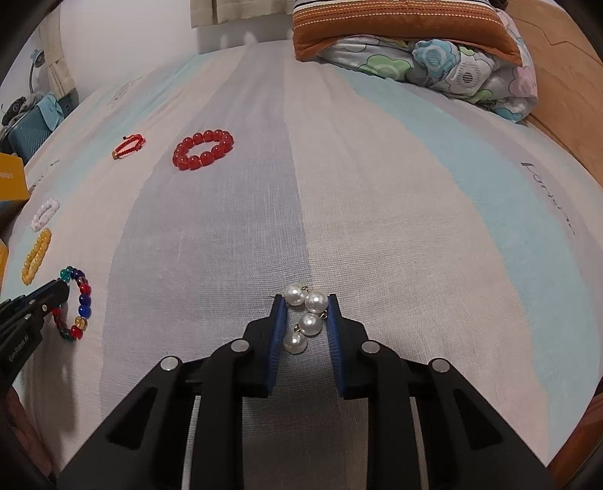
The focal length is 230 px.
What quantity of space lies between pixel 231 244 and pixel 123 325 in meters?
0.093

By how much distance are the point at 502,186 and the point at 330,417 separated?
0.277 meters

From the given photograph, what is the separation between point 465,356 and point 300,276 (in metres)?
0.109

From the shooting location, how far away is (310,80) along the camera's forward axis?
0.408m

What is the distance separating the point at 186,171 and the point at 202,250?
0.101m

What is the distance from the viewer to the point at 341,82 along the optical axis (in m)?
0.408

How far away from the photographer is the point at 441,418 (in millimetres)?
40

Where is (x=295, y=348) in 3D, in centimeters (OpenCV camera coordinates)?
(-0.6, 5.0, 10.5)

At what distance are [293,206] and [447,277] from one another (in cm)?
11.6

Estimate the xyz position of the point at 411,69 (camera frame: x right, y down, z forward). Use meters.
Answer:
(0.285, -0.484, 0.454)

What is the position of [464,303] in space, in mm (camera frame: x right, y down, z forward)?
(97, 36, 118)

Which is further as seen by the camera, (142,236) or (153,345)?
(142,236)

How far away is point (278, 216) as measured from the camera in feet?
0.516

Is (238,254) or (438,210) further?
(438,210)

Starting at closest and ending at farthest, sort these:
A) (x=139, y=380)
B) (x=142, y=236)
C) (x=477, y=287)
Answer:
(x=139, y=380), (x=477, y=287), (x=142, y=236)

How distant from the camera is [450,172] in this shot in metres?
0.197

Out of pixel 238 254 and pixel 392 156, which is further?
pixel 392 156

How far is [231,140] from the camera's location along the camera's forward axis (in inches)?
8.77

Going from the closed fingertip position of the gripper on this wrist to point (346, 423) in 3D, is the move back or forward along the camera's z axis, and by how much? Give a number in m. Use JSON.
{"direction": "back", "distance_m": 0.045}

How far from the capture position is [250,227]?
0.151m

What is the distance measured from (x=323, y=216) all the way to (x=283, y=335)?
0.085 meters

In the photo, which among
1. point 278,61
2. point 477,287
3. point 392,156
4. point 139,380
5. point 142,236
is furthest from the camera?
point 278,61

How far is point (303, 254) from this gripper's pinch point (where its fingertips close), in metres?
0.033

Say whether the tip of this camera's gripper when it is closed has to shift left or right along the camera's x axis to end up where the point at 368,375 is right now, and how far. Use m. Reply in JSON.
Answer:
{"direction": "right", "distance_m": 0.018}

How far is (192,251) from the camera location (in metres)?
0.139

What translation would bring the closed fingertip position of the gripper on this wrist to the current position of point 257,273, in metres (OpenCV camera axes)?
(-0.030, -0.020, 0.002)

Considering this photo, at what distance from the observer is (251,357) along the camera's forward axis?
0.070 m
